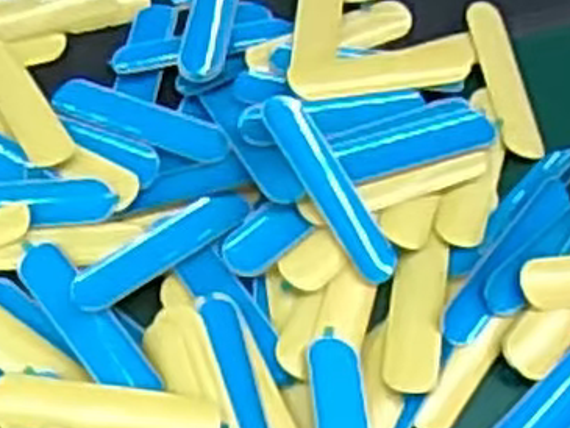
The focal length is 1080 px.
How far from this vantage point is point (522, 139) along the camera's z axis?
353 millimetres

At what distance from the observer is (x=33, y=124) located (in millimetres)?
339

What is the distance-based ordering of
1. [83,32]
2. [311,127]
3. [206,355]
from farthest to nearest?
[83,32] > [311,127] > [206,355]

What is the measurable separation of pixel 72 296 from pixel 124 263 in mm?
18

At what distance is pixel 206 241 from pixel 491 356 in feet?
0.285

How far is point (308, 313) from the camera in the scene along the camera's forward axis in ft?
1.011

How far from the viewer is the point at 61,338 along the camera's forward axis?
300mm

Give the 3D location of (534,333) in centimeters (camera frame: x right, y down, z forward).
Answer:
(7.0, 3.4, 31.6)

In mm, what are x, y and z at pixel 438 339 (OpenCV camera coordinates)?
(42, 35, 309)

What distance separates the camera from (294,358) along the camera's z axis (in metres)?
0.300

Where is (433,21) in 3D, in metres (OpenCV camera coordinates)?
(0.050, -0.066, 0.376)

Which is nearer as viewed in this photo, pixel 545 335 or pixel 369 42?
pixel 545 335

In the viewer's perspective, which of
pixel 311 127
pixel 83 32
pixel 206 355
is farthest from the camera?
pixel 83 32

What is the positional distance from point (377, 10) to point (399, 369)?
0.436 feet

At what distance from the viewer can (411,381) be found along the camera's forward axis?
0.990ft

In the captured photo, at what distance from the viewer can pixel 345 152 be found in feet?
1.082

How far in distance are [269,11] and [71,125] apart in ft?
0.264

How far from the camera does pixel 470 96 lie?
0.360 metres

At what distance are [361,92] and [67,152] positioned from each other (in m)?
0.095

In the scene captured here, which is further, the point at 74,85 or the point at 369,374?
the point at 74,85

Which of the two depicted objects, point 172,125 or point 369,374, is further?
point 172,125

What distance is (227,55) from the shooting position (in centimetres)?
35.1

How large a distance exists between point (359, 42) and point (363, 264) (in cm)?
8.6
